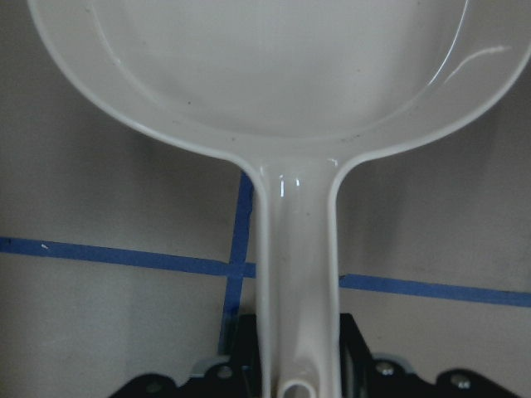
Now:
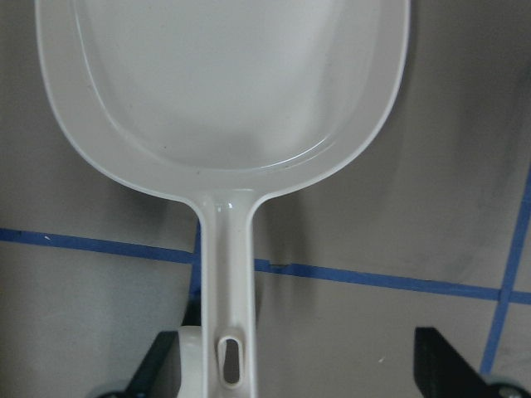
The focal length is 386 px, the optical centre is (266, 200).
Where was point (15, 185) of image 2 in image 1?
[2, 181]
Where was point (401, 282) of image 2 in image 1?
[477, 294]
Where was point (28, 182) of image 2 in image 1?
[19, 176]
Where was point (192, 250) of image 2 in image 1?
[227, 260]
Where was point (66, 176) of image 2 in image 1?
[68, 169]
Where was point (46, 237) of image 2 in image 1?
[44, 246]
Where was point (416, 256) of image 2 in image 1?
[494, 263]
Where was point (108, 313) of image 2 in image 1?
[122, 337]
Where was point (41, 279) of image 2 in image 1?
[37, 297]
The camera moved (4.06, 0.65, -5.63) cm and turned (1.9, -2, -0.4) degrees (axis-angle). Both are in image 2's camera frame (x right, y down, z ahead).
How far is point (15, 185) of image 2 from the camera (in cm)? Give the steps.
Match in image 1: (2, 181)
Lens distortion: small
With the camera's turn undone = (2, 181) rotated by (-1.9, 2, 0.4) degrees = (22, 192)
Disparity in x = 22 - 15 = 7 px, too small to triangulate
Depth ~ 28.8 cm
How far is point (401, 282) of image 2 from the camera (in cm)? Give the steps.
Match in image 1: (477, 294)
Lens distortion: small
With the camera's turn undone = (477, 294) rotated by (-1.9, 2, 0.4) degrees = (496, 311)
Disparity in x = 496 - 401 = 95 px
Pixels from centre = 496 - 266 = 230 px
Depth = (focal length * move right - pixels from centre * move ahead) / disparity = (386 * 4.06 - 230 * (-5.63)) / 95 = (1567.16 - (-1294.9)) / 95 = 2862.06 / 95 = 30.1 cm
